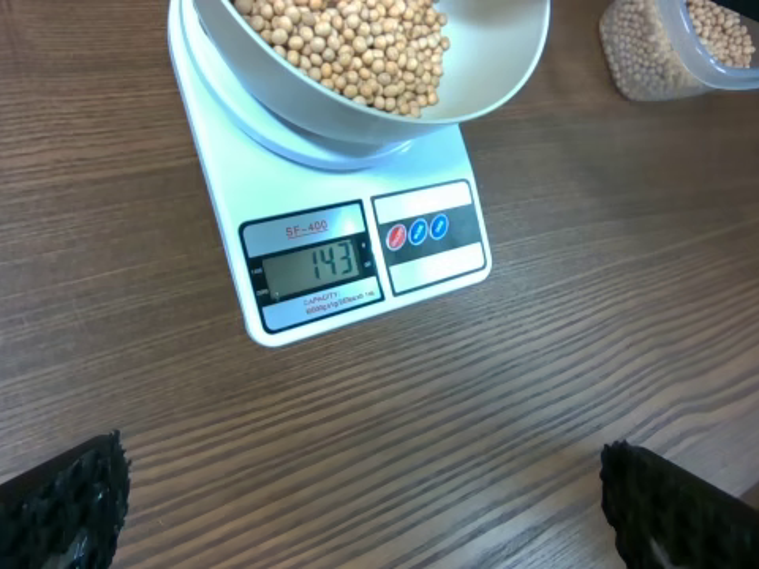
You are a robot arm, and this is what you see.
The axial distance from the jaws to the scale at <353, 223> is 7.3 inches.
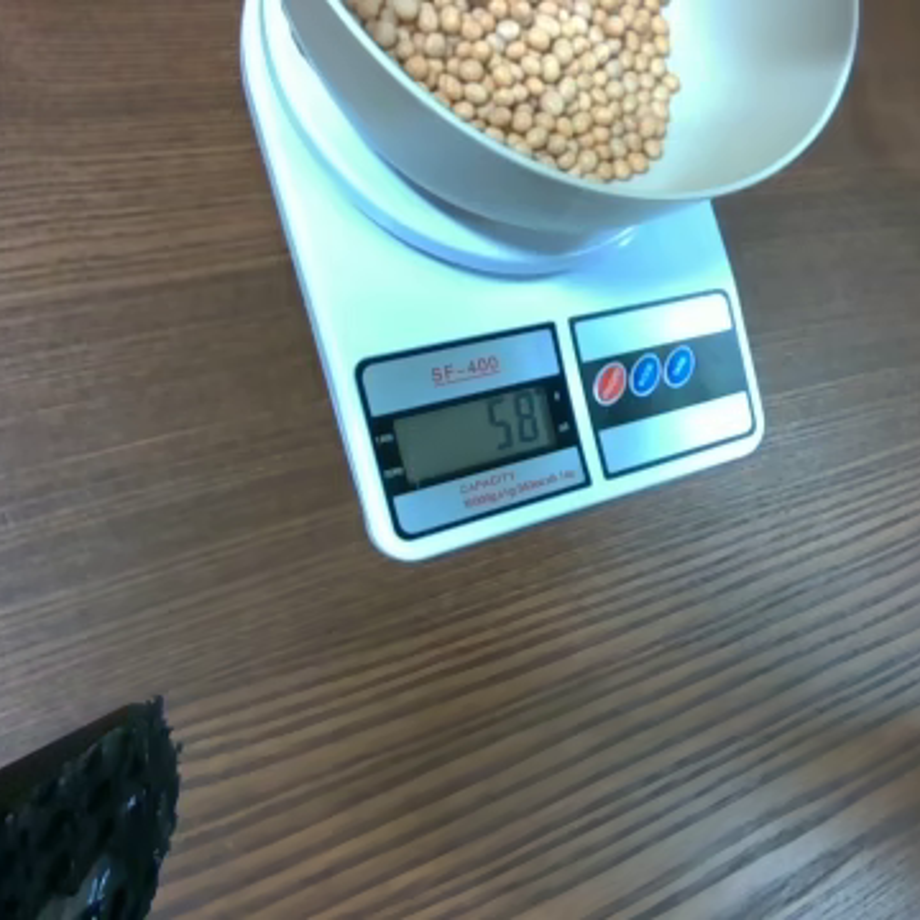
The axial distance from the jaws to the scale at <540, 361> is 7.3 inches.
